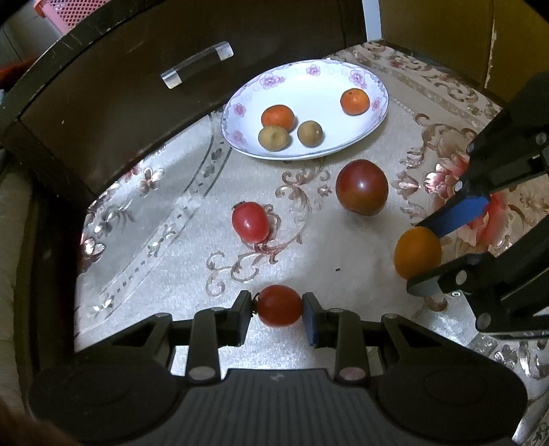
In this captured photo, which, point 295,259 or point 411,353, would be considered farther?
point 295,259

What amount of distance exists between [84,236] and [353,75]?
414 millimetres

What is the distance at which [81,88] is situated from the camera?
0.196 meters

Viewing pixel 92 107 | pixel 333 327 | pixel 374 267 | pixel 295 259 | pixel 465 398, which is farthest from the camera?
pixel 92 107

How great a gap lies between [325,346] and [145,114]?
0.329 metres

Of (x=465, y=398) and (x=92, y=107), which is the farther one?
(x=92, y=107)

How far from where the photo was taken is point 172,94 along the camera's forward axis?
0.889 ft

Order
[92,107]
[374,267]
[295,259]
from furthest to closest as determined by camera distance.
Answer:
1. [92,107]
2. [295,259]
3. [374,267]

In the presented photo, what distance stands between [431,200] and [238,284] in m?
0.180

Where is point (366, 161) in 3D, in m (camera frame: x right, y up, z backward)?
(0.069, 0.058, -0.181)

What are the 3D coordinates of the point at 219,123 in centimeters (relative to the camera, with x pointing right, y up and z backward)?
(-7.4, 14.9, -30.3)

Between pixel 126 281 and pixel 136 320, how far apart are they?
0.048 m

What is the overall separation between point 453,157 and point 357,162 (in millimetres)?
118

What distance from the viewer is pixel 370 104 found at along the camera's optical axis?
236mm

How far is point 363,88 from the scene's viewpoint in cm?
24.6

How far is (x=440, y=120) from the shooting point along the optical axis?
0.729 feet

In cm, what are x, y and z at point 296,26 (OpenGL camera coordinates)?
(2.7, 29.3, -26.3)

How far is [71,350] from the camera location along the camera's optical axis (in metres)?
0.191

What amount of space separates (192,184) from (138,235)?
8.6cm

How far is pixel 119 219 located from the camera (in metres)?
0.280

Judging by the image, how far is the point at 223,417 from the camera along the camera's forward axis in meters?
0.042

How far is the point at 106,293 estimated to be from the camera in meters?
0.230

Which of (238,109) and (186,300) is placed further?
(238,109)
